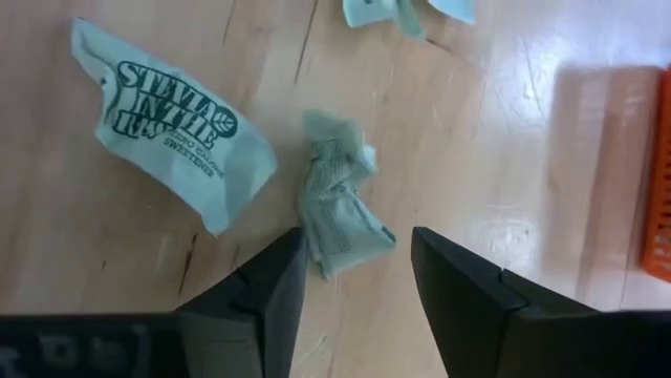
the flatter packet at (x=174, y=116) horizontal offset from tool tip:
left 1.9 inches
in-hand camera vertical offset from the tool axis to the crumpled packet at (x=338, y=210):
up 0.5 inches
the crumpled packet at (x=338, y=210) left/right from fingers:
left 0.4 inches
